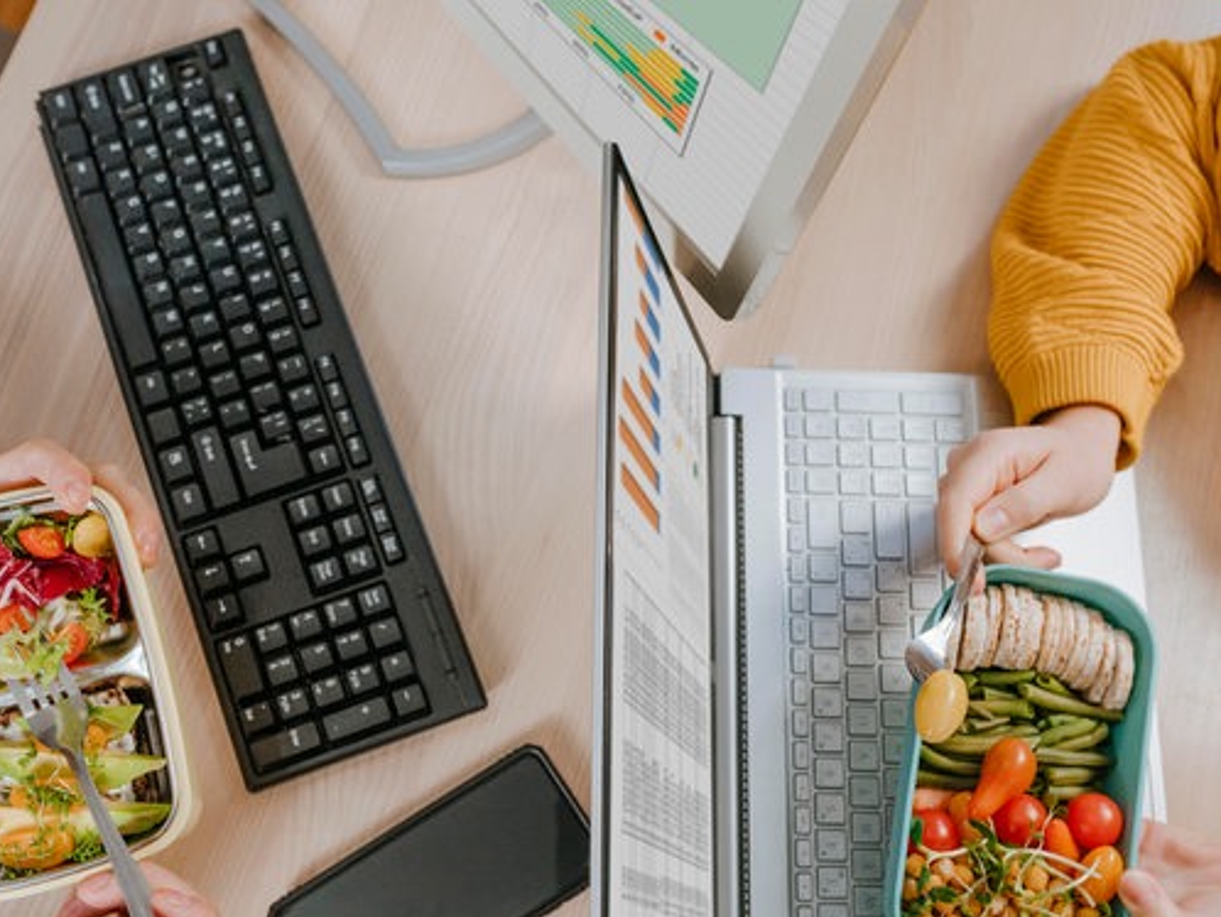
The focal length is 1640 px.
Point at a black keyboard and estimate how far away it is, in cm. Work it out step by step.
Position in the image: (253, 415)
Opposite edges: (136, 62), (371, 746)
Span in the image = √((371 − 136)² + (746 − 62)²) = 723 px
Real span ≈ 38.9 cm
Depth = focal length × real span / span in the image = 1640 × 38.9 / 723 = 88.2 cm
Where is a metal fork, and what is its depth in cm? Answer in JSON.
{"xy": [64, 739], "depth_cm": 76.0}
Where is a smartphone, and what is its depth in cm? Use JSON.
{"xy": [435, 891], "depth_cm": 83.0}
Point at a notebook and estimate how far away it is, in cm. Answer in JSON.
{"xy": [775, 675], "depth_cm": 84.0}
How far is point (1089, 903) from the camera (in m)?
0.748
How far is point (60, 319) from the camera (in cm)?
92.2
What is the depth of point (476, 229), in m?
0.927
